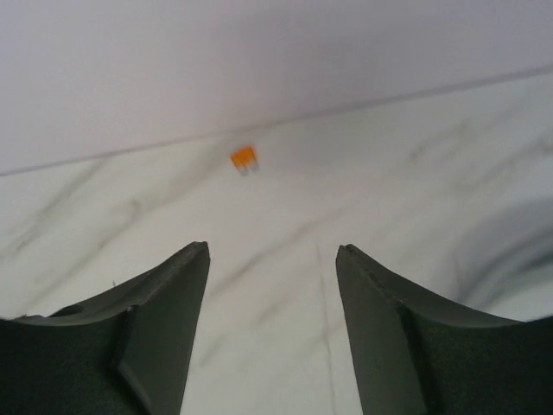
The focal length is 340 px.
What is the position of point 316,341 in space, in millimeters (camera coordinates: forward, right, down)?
(227, 25, 89)

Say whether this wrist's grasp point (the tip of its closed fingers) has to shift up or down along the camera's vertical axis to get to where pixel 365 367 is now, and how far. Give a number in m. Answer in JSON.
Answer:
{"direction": "down", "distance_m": 0.032}

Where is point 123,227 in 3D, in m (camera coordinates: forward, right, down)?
(0.273, -0.126, 0.015)

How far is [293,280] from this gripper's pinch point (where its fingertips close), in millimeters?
98

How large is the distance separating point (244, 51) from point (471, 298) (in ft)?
0.70

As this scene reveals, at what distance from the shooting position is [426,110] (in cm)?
25.8

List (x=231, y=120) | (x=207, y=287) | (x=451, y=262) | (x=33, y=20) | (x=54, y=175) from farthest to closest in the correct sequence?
(x=54, y=175), (x=231, y=120), (x=207, y=287), (x=451, y=262), (x=33, y=20)

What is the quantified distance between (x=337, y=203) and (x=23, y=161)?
267mm

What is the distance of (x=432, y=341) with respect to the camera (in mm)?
62

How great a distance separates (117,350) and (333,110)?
245 millimetres

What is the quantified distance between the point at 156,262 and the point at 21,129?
141 millimetres

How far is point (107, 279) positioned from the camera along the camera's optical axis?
263 mm

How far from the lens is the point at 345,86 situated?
9.89 inches

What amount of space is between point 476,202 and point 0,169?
38.8 centimetres

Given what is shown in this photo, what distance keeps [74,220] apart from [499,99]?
0.35 m

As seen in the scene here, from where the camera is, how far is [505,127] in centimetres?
24.5

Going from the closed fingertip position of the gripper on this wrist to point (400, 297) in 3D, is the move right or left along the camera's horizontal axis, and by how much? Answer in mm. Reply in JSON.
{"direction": "right", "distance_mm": 36}

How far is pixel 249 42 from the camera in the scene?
0.676ft

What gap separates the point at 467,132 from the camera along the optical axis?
249mm

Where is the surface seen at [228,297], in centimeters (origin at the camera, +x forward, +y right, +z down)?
(24.4, -3.6, 6.3)

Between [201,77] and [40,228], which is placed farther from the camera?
[40,228]

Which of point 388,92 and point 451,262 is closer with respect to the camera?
point 451,262

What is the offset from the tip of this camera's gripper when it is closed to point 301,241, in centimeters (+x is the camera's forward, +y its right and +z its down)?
(9.8, 2.2, 0.5)

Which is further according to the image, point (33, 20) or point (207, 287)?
point (207, 287)

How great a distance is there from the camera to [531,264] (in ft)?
0.71

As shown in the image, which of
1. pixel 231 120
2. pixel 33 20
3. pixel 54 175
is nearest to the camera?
pixel 33 20

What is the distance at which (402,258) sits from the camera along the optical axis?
0.23 metres
